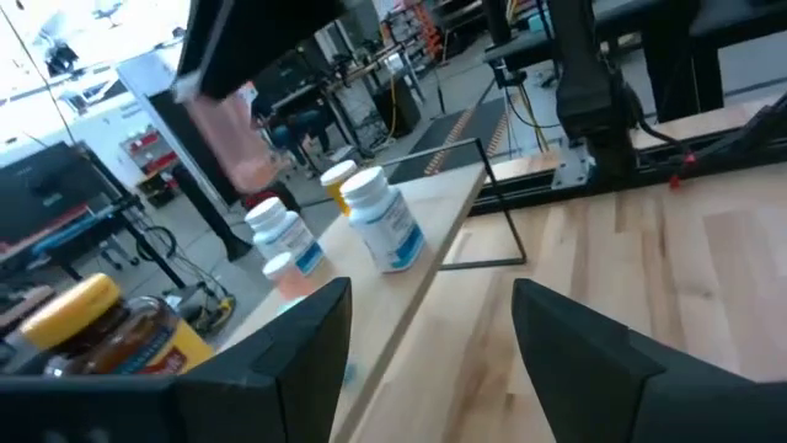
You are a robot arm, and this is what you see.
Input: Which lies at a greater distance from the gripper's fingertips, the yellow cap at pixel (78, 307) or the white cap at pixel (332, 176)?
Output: The white cap
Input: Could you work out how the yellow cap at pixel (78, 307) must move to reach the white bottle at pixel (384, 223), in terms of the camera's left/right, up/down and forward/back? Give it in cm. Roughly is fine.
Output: 16 centimetres to the right, 5 centimetres up and 11 centimetres forward
